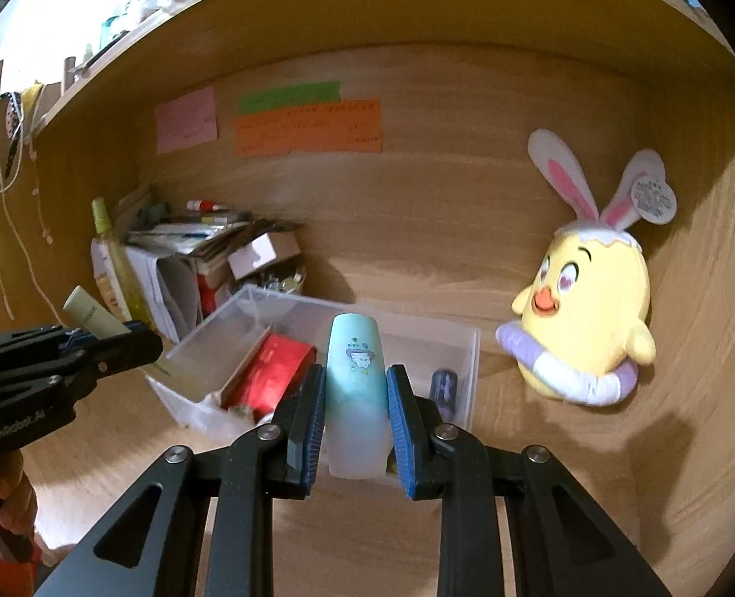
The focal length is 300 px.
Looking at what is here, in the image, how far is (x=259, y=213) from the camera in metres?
0.41

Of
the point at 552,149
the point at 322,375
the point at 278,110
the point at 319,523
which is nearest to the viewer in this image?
the point at 322,375

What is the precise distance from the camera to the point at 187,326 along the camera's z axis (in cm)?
35.9

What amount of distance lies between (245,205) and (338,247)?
0.16m

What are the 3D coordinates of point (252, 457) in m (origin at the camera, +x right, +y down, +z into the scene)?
(-0.029, 0.041, 0.066)

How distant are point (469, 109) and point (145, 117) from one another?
0.52 m

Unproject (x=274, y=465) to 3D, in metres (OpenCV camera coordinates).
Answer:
(-0.024, 0.044, 0.068)

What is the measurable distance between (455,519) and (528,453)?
0.03 m

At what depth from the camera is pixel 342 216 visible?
0.38 metres

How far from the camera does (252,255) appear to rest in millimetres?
358

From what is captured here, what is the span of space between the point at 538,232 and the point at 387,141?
209 mm

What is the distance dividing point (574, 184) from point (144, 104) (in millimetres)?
655

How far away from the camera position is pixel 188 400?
193mm

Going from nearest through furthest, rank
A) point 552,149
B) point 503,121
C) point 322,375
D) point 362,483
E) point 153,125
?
point 322,375 < point 362,483 < point 552,149 < point 503,121 < point 153,125

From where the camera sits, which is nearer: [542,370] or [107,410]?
[542,370]

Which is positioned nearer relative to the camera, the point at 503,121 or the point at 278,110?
the point at 503,121

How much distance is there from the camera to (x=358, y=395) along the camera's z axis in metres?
0.11

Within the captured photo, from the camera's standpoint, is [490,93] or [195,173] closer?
[490,93]

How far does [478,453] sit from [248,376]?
0.27 metres

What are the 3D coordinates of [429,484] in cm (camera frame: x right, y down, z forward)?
(1.6, 4.6, 6.5)

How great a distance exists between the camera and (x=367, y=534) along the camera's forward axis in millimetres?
177

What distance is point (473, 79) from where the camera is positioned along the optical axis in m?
0.25

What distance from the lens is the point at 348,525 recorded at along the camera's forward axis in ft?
0.60
